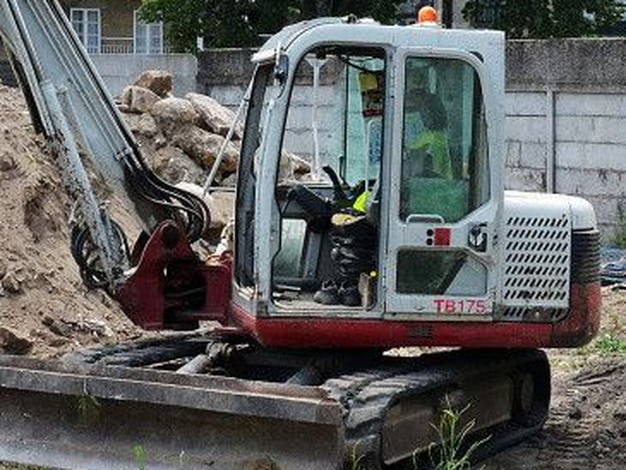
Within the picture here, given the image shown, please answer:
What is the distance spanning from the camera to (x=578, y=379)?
1153cm

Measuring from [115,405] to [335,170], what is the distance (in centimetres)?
178

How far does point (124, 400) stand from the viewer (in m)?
8.32

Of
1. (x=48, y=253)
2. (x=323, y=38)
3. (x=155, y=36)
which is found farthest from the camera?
(x=155, y=36)

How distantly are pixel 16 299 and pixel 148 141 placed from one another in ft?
14.9

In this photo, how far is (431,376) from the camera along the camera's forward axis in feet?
28.5

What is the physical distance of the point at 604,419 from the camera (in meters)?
10.4

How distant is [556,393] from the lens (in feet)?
37.0

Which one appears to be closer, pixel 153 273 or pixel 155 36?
pixel 153 273

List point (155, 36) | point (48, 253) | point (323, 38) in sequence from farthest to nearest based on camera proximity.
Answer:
point (155, 36) > point (48, 253) > point (323, 38)

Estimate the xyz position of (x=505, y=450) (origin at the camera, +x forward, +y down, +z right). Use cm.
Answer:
(973, 128, 114)

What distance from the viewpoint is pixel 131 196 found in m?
9.61

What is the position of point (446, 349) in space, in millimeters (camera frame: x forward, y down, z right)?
(9679, 675, 791)

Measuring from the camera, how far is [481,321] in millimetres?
8950

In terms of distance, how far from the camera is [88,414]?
27.8 feet

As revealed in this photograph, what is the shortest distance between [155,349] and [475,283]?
6.16ft

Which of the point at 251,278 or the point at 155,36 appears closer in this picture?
the point at 251,278

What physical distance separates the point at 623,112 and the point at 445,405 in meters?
9.42

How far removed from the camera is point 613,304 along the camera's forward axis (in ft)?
46.2

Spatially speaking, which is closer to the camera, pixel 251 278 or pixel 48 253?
pixel 251 278

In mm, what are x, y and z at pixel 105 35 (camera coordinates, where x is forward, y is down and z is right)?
(41357, -4995, -5196)

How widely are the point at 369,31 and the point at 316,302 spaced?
4.81 feet

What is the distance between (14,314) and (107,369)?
2913mm
